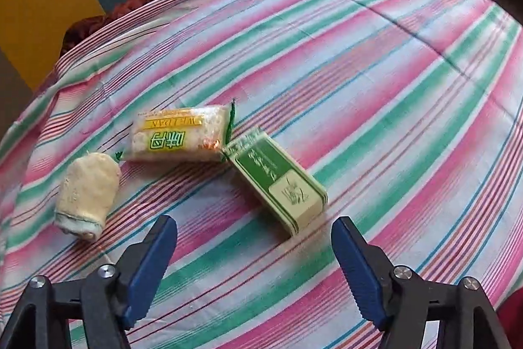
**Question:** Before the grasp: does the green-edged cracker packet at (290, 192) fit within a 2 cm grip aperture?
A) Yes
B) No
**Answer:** B) No

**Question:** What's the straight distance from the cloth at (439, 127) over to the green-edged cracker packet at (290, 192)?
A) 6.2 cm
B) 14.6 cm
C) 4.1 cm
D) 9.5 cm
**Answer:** B) 14.6 cm

